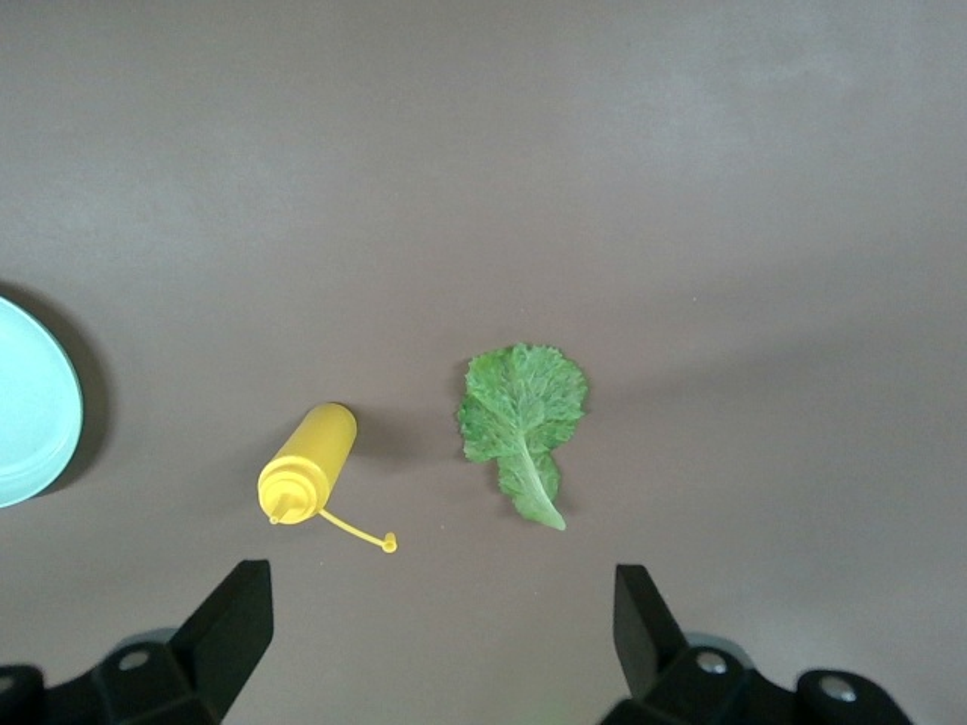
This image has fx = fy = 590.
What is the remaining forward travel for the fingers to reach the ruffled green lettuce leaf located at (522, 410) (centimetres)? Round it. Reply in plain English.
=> The axial distance from the jaws to the ruffled green lettuce leaf located at (522, 410) is 35 centimetres.
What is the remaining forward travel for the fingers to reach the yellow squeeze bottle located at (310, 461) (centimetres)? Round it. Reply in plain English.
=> The axial distance from the jaws to the yellow squeeze bottle located at (310, 461) is 23 centimetres.
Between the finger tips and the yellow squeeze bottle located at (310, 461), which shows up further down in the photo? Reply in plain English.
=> The finger tips are further down in the photo.
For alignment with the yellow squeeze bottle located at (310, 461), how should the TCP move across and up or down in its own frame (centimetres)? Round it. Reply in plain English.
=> The in-plane displacement from the gripper axis to the yellow squeeze bottle located at (310, 461) amounts to 11 centimetres left and 3 centimetres down.
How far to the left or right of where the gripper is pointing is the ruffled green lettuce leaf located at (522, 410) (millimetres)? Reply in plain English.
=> The arm's lateral step to align the jaws with the ruffled green lettuce leaf located at (522, 410) is 45 millimetres right.
